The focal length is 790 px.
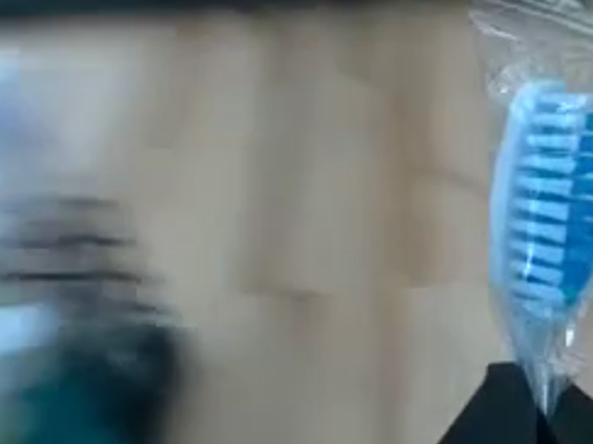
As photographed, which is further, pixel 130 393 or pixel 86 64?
pixel 86 64

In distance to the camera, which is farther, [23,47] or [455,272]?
[23,47]

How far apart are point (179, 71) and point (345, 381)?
254 mm

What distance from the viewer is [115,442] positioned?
33.2 centimetres

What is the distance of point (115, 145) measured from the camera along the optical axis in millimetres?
487

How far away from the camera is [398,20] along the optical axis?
0.534m

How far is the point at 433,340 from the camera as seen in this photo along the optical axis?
362 millimetres

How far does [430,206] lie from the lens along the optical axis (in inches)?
16.36

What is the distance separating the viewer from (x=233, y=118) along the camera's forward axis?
19.20 inches

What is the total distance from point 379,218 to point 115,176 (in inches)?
6.02

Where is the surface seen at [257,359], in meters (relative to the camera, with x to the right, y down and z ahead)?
(-0.016, 0.064, 0.371)

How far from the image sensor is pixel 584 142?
102 millimetres

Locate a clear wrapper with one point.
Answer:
(550, 198)

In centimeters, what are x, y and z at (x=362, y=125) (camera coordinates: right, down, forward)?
(4.0, -5.6, 46.6)

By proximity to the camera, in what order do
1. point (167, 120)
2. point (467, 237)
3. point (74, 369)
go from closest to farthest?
point (74, 369)
point (467, 237)
point (167, 120)

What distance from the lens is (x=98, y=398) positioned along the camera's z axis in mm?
324

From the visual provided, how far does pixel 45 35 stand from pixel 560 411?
544 mm

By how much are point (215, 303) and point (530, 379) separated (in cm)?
30.9
